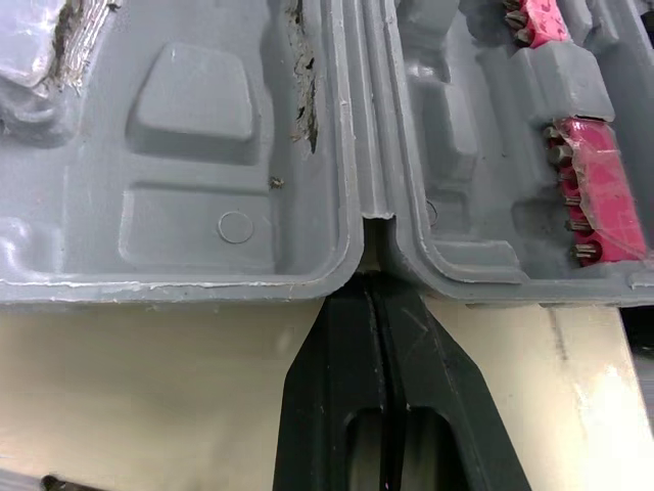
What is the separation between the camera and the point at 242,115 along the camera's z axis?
0.307ft

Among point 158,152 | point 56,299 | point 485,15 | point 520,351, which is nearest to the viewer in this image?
point 56,299

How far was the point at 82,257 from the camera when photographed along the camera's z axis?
0.079 m

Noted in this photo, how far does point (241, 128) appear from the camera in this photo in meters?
0.093

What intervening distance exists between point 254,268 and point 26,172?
51 mm

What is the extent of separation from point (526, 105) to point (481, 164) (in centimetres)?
3.1

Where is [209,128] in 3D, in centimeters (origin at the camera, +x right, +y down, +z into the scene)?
(-2.7, -2.7, 9.0)

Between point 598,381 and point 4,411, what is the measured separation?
155 mm

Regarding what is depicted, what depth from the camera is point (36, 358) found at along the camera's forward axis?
77 millimetres

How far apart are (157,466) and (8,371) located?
0.033 metres

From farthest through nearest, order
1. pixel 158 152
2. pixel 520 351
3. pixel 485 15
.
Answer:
pixel 485 15 → pixel 520 351 → pixel 158 152

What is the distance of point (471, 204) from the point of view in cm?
11.7

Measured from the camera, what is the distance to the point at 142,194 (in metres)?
0.087

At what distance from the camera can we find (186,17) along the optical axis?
102 mm

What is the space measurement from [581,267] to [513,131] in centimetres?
4.7

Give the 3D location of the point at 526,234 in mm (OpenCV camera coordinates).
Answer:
(58, -4, 119)

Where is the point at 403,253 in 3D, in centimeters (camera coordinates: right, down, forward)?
(1.5, 0.1, 8.3)

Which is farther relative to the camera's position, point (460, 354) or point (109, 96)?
point (109, 96)

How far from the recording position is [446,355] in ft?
0.218

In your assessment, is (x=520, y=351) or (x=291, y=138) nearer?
(x=291, y=138)

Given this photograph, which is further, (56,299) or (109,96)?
(109,96)

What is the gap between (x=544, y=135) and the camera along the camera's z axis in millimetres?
129

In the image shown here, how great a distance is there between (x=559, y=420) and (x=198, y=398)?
104 mm
